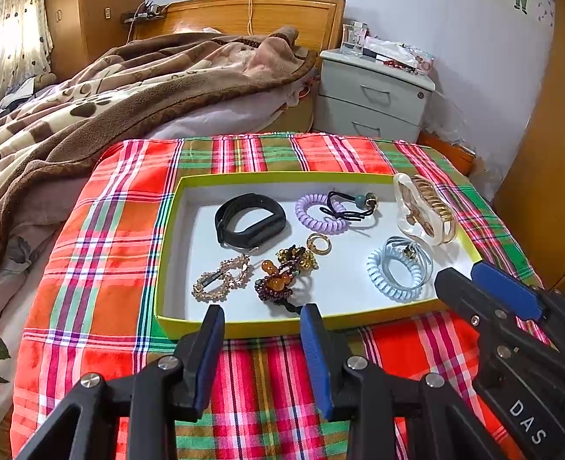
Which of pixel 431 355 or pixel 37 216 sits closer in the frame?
pixel 431 355

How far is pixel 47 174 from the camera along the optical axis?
281mm

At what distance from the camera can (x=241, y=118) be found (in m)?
0.576

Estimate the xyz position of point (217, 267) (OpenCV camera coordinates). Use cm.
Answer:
(-5.2, 3.0, 20.8)

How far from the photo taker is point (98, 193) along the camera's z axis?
0.257 meters

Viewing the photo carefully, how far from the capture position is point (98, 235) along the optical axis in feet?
0.702

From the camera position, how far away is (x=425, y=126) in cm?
95.8

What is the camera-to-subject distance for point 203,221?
24.3cm

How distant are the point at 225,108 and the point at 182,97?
101mm

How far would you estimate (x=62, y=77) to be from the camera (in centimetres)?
130.7

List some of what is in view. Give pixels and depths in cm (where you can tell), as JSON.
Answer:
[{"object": "shallow yellow-green box lid", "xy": [180, 327], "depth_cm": 14.6}, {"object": "small gold ring", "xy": [319, 244]}, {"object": "black wristband", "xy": [250, 220]}, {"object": "purple coil hair tie", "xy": [319, 214]}, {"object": "bright plaid cloth", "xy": [101, 257], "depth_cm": 19.8}, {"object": "brown blanket", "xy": [49, 110]}]

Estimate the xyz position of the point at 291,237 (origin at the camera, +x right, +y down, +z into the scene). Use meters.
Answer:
(0.008, 0.007, 0.238)

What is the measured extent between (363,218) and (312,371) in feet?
0.660

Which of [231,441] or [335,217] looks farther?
[335,217]

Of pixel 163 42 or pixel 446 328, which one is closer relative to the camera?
pixel 446 328

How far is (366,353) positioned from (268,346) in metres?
0.071

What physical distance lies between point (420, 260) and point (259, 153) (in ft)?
0.755

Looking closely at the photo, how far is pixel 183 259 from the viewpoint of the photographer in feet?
0.684
